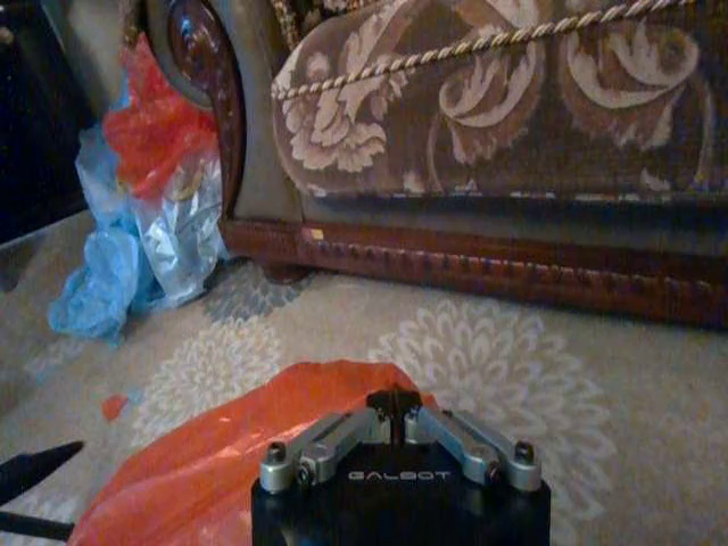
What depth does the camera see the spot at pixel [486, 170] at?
53.2 centimeters.
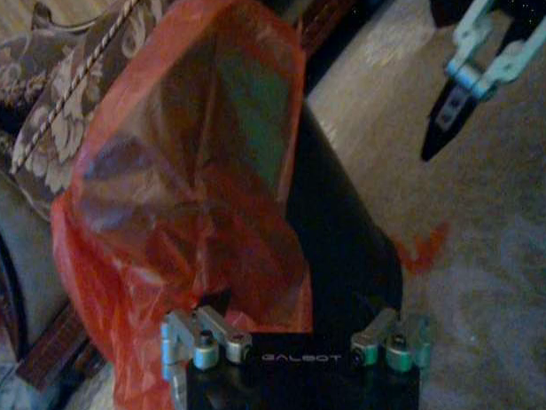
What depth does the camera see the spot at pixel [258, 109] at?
19.9 centimeters.
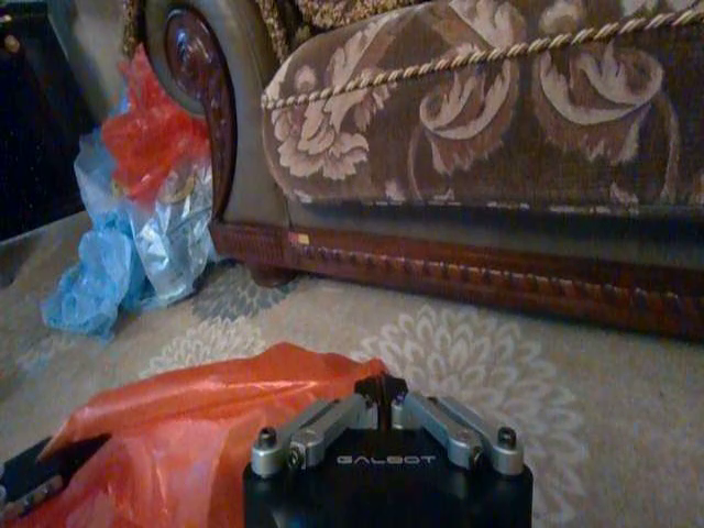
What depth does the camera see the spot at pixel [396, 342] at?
79.1 centimeters.
